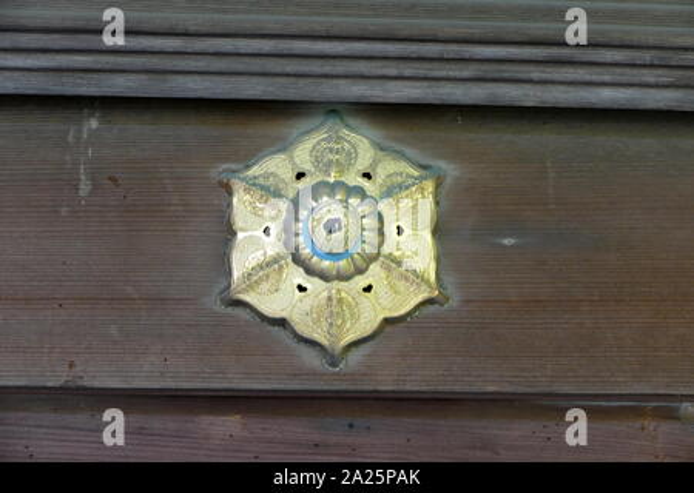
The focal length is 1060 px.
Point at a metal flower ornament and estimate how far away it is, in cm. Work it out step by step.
Pixel: (332, 236)
Endpoints: (224, 174), (440, 298)
Size in pixels = √((440 - 224)² + (298 - 174)²) = 249 px
Actual size ≈ 14.6 cm
Depth = focal length × actual size / size in pixels = 1060 × 14.6 / 249 = 62.2 cm
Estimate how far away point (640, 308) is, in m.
0.617
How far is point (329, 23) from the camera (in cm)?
62.1
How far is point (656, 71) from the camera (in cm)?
61.7
